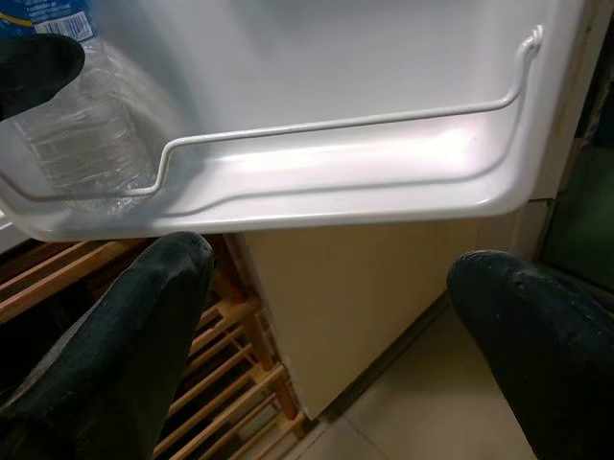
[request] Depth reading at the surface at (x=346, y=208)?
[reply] ~0.213 m
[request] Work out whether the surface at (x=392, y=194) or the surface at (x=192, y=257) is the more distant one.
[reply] The surface at (x=392, y=194)
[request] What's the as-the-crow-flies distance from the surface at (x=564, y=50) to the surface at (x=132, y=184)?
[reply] ~0.243 m
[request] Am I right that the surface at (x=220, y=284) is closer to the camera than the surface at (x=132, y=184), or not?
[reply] Nope
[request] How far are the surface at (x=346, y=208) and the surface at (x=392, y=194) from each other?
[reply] ~0.026 m
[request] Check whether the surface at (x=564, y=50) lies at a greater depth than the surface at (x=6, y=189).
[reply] Nope
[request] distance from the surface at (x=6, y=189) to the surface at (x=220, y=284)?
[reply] ~0.305 m
